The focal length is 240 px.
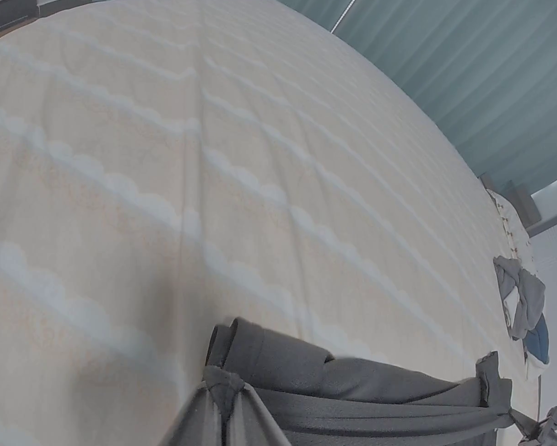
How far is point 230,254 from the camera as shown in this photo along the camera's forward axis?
0.151 metres

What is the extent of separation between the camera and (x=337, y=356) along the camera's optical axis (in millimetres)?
159

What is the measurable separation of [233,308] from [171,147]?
5.06 inches

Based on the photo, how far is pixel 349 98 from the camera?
0.450 m

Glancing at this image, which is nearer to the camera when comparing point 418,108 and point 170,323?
point 170,323

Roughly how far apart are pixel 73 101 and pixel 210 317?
20.9cm

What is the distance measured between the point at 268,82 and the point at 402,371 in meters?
0.365

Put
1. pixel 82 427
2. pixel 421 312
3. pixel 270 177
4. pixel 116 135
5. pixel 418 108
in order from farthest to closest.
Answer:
1. pixel 418 108
2. pixel 421 312
3. pixel 270 177
4. pixel 116 135
5. pixel 82 427

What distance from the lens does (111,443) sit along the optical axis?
6.3cm

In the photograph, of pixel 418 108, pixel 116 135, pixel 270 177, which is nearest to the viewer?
pixel 116 135

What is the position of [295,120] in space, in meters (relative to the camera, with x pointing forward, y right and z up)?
(0.285, 0.023, 0.123)

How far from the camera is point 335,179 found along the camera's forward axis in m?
0.263

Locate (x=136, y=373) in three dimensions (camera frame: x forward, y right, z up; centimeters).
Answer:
(8.7, -6.7, -7.3)

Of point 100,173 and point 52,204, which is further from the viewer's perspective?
point 100,173

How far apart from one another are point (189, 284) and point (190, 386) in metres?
0.057

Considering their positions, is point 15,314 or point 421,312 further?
point 421,312

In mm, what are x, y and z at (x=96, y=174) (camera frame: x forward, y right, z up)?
(126, -115, 37)

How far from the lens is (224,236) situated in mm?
156

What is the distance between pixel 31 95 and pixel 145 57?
135 mm

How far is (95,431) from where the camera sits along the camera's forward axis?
61mm

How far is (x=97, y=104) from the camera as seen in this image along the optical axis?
15.5 centimetres

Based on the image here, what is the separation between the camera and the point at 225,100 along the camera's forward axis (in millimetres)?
239

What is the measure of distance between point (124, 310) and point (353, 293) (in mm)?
174
